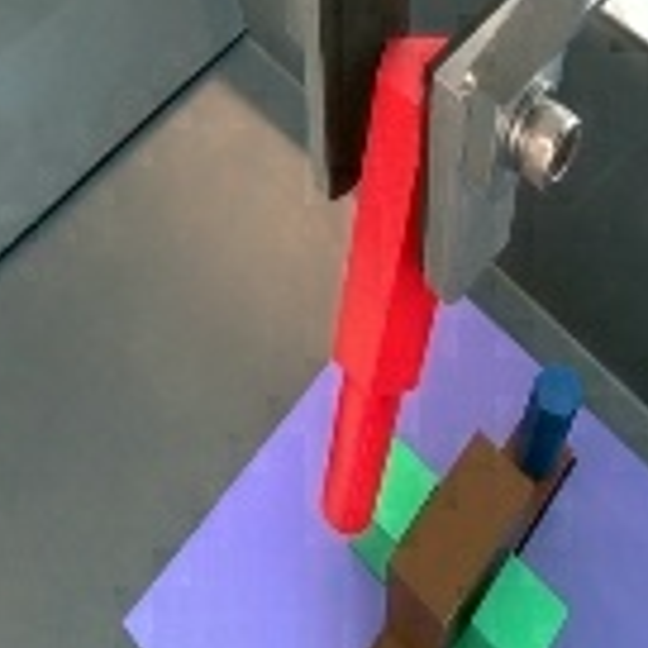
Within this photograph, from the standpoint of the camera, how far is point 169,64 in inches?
22.87

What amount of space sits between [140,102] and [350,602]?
0.340 meters

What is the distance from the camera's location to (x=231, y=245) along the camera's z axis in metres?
0.529

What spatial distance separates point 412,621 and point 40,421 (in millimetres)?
277

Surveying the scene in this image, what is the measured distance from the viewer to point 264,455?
40.4cm

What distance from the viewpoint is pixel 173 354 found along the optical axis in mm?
495

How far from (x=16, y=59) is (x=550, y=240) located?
377 mm

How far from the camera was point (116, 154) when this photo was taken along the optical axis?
0.566m

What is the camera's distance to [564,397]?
336mm

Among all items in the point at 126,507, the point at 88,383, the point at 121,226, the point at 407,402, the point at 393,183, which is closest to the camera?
the point at 393,183

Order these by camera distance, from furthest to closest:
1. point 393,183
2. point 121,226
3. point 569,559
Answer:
point 121,226, point 569,559, point 393,183

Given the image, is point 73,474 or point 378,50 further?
point 73,474

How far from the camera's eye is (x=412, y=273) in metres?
0.159

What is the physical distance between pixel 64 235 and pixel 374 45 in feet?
1.430

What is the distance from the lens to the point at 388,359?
17.1 cm

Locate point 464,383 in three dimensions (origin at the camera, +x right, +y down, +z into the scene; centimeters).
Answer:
(8.0, 2.5, 41.5)

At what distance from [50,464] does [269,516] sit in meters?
0.160

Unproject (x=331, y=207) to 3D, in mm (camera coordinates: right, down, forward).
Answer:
(6, -63, 539)

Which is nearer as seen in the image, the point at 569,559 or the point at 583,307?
the point at 569,559

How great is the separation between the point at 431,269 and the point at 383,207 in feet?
0.049

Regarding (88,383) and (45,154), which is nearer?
(88,383)

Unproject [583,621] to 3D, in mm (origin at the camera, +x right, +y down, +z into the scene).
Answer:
(129, 111, 358)

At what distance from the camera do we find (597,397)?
475 mm
